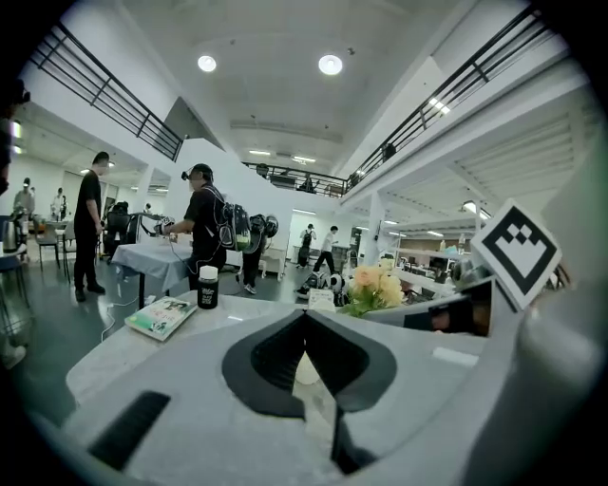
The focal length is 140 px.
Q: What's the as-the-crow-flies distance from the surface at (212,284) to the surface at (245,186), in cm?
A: I'd say 347.0 cm.
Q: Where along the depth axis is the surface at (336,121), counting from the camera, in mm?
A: Its depth is about 4592 mm.
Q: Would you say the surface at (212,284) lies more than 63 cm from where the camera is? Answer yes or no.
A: No
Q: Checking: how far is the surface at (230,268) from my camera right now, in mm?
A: It's 3338 mm away.
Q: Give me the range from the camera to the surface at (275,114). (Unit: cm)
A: It's about 451.2 cm away.
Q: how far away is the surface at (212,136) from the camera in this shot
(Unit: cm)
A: That's 462.1 cm.
